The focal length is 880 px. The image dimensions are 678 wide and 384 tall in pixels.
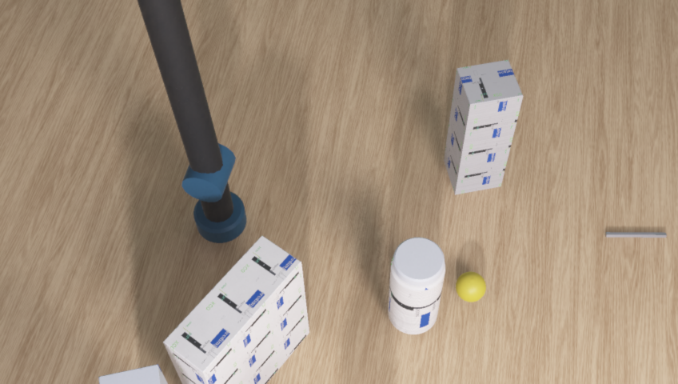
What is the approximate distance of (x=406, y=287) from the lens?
1030 mm

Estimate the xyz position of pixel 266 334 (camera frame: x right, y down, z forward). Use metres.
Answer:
(-0.083, 0.163, 1.009)

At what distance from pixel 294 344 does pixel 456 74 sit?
40.2 centimetres

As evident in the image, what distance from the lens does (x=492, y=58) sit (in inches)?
54.86

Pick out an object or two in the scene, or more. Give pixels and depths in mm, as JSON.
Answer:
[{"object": "ball", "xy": [470, 286], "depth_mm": 1132}]

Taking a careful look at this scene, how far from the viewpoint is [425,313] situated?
3.554ft

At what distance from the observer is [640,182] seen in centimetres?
126.1

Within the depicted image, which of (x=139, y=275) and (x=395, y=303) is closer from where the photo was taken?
(x=395, y=303)

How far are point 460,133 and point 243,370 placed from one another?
419 mm

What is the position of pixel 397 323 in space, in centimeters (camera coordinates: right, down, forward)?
(7.5, 16.8, 112.2)

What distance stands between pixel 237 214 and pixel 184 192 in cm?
11.0

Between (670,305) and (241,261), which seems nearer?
(241,261)

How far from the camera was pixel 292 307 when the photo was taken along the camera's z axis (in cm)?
103.5

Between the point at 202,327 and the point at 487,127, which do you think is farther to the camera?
the point at 487,127

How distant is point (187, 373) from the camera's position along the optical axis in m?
0.967

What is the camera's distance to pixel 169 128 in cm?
132.9

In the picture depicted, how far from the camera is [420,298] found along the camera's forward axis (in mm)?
1043

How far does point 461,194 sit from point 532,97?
21.5 centimetres
